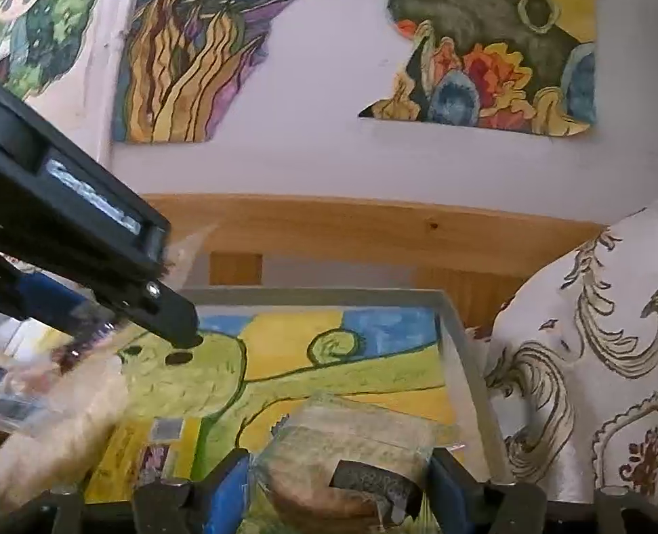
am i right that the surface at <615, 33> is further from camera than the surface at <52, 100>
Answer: no
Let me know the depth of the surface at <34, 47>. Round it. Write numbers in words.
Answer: fifty-six centimetres
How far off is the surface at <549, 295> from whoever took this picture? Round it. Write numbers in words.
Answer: thirty centimetres
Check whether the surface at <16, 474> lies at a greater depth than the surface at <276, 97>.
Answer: no
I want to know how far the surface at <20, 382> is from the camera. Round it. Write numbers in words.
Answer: twenty-seven centimetres
